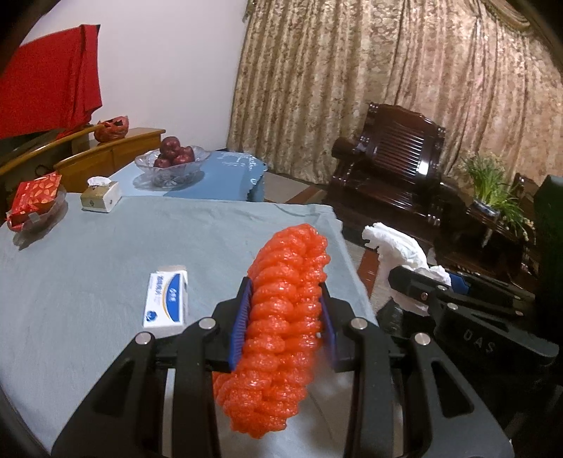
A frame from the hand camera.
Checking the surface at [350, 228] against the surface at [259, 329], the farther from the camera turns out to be the surface at [350, 228].
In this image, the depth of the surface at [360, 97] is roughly 1.62 m.
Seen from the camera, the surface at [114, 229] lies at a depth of 0.40 m.
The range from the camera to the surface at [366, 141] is 1.60 m.
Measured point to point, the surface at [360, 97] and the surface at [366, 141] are 0.48 m apart.
